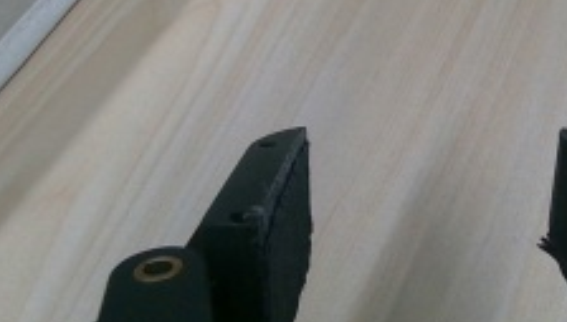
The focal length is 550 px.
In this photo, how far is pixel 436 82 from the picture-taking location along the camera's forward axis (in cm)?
17.9

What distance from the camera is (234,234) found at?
0.073m

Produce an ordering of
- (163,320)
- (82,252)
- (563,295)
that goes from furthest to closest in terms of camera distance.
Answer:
(82,252), (563,295), (163,320)

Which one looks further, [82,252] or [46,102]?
[46,102]

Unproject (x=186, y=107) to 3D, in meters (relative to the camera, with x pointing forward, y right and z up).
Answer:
(0.189, -0.031, 0.018)

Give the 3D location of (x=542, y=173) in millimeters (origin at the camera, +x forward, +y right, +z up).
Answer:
(161, 81, -4)

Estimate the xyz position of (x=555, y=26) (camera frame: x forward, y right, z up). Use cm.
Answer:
(18.0, 9.6, 4.8)

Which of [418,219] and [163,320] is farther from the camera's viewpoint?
[418,219]

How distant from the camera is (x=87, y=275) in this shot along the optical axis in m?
0.172

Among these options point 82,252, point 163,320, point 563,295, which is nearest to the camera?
point 163,320

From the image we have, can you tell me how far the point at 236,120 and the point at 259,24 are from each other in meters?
0.038

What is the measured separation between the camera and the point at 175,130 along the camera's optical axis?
0.187 meters

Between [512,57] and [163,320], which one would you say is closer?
[163,320]

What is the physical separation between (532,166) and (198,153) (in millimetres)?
106

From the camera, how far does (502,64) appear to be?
0.178 metres

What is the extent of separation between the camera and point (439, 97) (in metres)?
0.177

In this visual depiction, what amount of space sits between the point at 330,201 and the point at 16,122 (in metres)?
0.106

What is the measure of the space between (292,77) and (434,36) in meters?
0.052

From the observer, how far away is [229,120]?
0.185 meters

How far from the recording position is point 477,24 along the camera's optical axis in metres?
0.185

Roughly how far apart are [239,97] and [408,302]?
0.086 metres

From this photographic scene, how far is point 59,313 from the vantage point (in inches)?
6.67

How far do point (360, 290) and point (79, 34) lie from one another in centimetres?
13.3
